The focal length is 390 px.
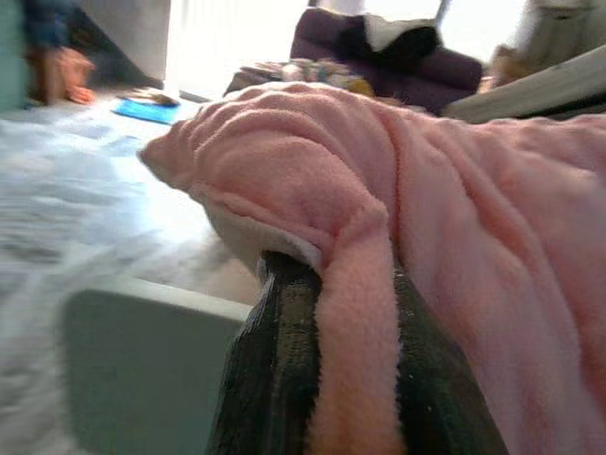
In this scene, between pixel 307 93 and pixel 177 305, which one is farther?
pixel 177 305

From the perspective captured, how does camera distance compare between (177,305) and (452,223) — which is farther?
(177,305)

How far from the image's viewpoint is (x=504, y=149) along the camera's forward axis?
0.137 meters

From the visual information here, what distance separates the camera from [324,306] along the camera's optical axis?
0.060 metres

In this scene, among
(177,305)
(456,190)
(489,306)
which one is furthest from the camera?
(177,305)

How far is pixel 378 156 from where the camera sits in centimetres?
10.9

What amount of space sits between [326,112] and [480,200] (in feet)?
0.170

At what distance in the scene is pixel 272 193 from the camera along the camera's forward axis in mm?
81

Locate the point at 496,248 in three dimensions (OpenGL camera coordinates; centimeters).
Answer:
(5.1, -0.6, -10.3)

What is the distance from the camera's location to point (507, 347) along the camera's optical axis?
0.084 meters

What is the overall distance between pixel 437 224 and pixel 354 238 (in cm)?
4.0

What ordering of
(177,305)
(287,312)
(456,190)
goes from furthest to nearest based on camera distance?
(177,305) → (456,190) → (287,312)

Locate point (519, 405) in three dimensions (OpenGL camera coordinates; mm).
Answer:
(45, -37, -80)

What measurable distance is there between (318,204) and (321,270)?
0.044ft

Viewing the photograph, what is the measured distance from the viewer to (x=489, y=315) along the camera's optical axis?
8.6cm

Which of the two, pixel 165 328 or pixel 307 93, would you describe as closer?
pixel 307 93

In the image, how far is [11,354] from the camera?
36.14 inches

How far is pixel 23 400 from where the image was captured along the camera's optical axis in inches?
33.68

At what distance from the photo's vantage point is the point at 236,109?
0.374 feet

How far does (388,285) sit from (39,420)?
1048 millimetres

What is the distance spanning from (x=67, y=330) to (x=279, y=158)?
0.339 m

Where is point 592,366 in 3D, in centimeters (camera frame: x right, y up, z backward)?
(6.9, -3.3, -9.3)
